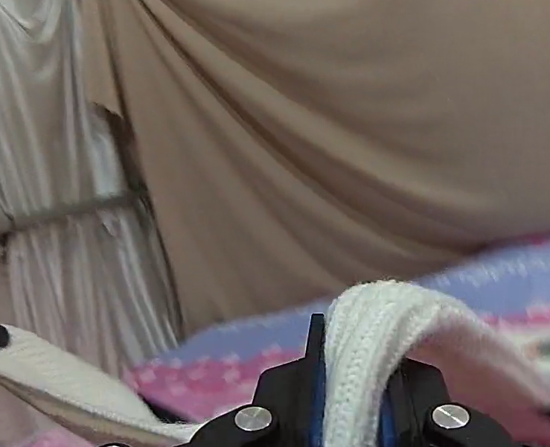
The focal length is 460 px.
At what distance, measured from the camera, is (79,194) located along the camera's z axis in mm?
1180

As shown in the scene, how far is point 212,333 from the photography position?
112.2cm

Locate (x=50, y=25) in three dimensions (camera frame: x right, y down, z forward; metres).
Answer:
(-0.673, -0.559, 1.149)

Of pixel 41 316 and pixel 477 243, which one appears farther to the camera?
pixel 41 316

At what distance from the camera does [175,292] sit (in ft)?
4.291

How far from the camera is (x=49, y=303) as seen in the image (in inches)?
40.42

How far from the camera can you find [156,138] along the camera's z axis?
1.191 metres

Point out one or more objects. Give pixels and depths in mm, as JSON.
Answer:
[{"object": "white knit sweater", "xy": [370, 370], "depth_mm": 99}]

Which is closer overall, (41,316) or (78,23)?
(41,316)

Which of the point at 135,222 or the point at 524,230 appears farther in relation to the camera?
the point at 135,222

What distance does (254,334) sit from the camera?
3.235 feet

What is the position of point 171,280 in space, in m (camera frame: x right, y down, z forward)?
(-0.302, 0.163, 1.316)

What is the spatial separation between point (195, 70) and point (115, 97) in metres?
0.272

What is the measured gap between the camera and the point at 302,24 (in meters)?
0.832

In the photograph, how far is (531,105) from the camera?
67.6 cm

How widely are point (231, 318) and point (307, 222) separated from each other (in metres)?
0.373

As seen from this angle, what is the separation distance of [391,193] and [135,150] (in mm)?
747

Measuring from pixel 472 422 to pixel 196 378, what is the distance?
35.46 inches
